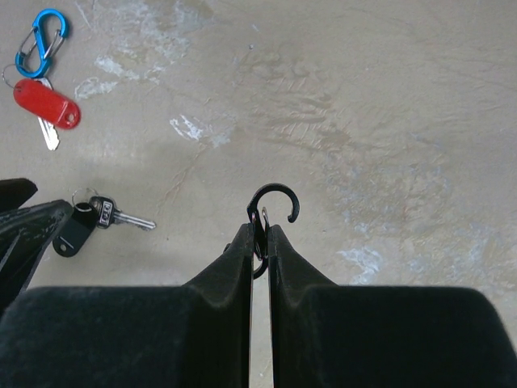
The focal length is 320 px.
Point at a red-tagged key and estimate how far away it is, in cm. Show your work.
Location: (40, 100)
Endpoints: (40, 116), (54, 91)
Size in pixels = sqrt((54 - 40)^2 + (116 - 91)^2) = 29 px
Real size ≈ 2.1 cm
Distance from the camera = focal length * real size / size in pixels = 320 * 2.1 / 29 = 23.2 cm
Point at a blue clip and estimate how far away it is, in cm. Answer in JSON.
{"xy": [47, 52], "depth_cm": 22.3}
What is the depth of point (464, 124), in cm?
21.8
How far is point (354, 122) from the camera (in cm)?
22.2
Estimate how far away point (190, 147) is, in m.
0.230
